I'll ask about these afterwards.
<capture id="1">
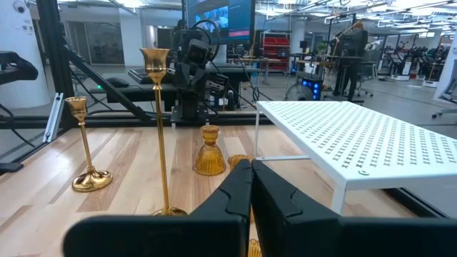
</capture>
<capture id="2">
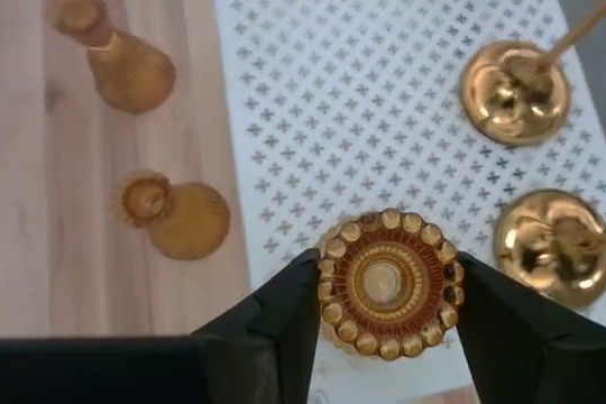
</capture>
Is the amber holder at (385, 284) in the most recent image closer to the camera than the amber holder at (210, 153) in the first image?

Yes.

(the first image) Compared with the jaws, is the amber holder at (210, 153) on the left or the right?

Left.

